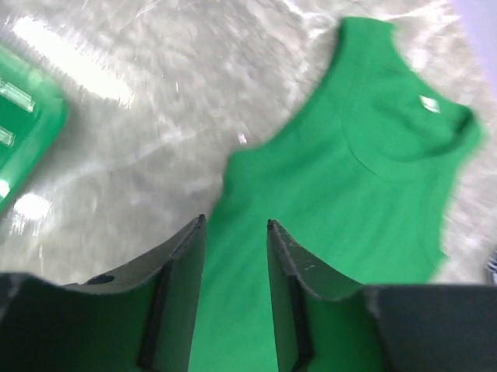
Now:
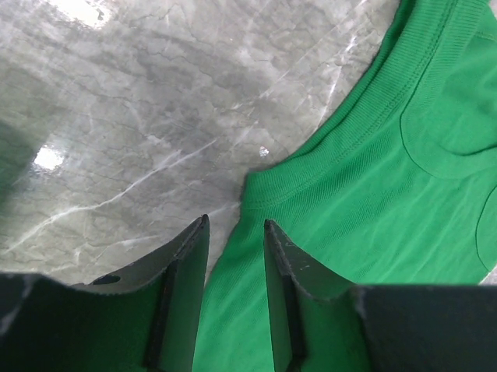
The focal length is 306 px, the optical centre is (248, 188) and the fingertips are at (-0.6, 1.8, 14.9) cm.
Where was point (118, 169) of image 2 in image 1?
[135, 139]
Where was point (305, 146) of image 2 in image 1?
[274, 138]
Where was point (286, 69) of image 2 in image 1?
[258, 81]
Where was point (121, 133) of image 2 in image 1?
[140, 113]
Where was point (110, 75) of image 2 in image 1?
[137, 72]
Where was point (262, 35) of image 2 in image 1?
[242, 55]
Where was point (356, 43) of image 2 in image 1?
[308, 68]
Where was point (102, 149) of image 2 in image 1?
[125, 123]
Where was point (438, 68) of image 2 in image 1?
[368, 89]
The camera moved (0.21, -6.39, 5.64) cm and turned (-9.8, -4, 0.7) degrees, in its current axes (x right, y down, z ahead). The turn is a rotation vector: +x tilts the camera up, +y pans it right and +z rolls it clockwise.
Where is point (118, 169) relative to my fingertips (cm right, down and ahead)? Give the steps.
Same point in image 1: (135, 139)
Lens distortion: small
Without the rotation = (135, 139) rotated by (9.8, 4, -0.7) degrees = (154, 86)
Disparity in y = 86 - 169 = -83 px
Pixels from centre = 86 - 188 = -102 px
Depth = (focal length * move down - pixels from centre * move ahead) / disparity = (306 * (-6.39) - (-102) * 5.64) / (-83) = (-1955.34 - (-575.28)) / (-83) = -1380.06 / (-83) = 16.6 cm
Right of the camera = (x - centre x) * depth / focal length = (118 - 248) * 16.6 / 306 = -7.1 cm
Down from the camera = (y - centre y) * depth / focal length = (169 - 188) * 16.6 / 306 = -1.0 cm
From the fingertips = (right, down, depth) - fingertips = (-7.1, -1.0, 16.6) - (-0.6, 1.8, 14.9) = (-6.5, -2.8, 1.7) cm
Is that point where the fingertips would close? no
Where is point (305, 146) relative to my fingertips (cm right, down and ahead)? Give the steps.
Same point in image 1: (274, 138)
Lens distortion: small
Without the rotation = (274, 138) rotated by (9.8, 4, -0.7) degrees = (296, 81)
Disparity in y = 81 - 146 = -65 px
Pixels from centre = 81 - 188 = -107 px
Depth = (focal length * move down - pixels from centre * move ahead) / disparity = (306 * (-6.39) - (-107) * 5.64) / (-65) = (-1955.34 - (-603.48)) / (-65) = -1351.86 / (-65) = 20.8 cm
Right of the camera = (x - centre x) * depth / focal length = (305 - 248) * 20.8 / 306 = 3.9 cm
Down from the camera = (y - centre y) * depth / focal length = (146 - 188) * 20.8 / 306 = -2.9 cm
From the fingertips = (right, down, depth) - fingertips = (3.9, -2.9, 20.8) - (-0.6, 1.8, 14.9) = (4.5, -4.7, 5.9) cm
Is that point where the fingertips would close? no
